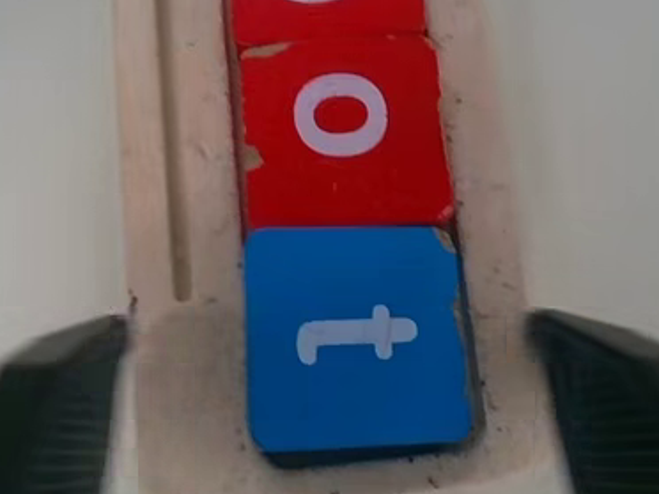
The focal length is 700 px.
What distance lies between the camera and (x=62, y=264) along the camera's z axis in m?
0.12

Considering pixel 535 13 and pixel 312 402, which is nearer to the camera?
pixel 312 402

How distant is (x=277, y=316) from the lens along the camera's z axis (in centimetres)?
9.4

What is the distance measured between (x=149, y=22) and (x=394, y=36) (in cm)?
3.9

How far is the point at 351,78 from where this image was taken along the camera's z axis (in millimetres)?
106

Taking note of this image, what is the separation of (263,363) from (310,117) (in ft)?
0.12

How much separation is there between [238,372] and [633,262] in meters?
0.07

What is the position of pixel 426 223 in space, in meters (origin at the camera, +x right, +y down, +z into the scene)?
(0.014, -0.003, 0.100)

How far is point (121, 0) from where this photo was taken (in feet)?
0.37

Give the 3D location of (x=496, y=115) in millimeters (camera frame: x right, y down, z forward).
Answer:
(27, -21, 114)

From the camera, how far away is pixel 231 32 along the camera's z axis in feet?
0.36

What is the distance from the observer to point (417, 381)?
0.09 m

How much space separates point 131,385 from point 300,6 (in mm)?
62

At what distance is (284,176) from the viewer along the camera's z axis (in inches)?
3.97

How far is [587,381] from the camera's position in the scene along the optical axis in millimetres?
83

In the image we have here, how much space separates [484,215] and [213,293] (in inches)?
1.67

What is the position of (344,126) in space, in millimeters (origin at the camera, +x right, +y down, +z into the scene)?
(2, -18, 104)

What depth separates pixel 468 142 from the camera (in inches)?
4.38
